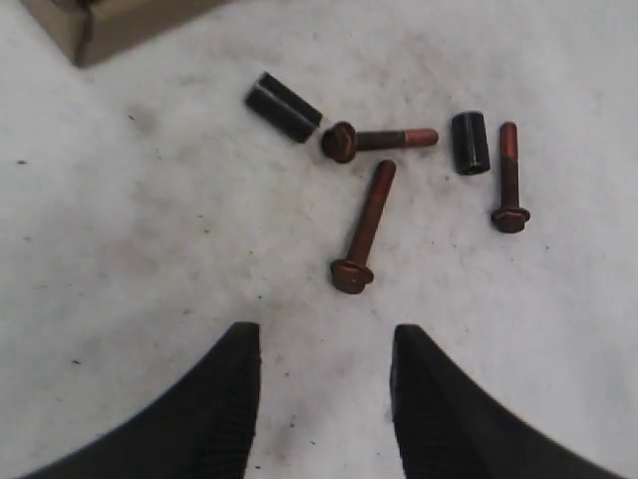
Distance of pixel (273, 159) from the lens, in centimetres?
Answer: 22.5
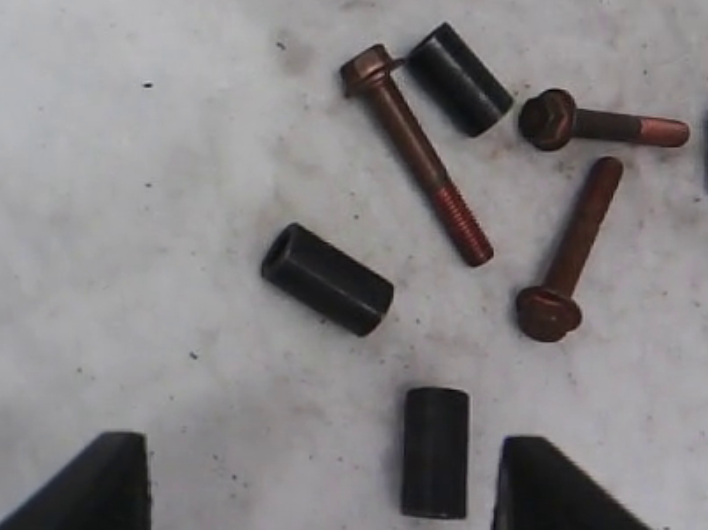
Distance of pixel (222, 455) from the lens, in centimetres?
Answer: 22.0
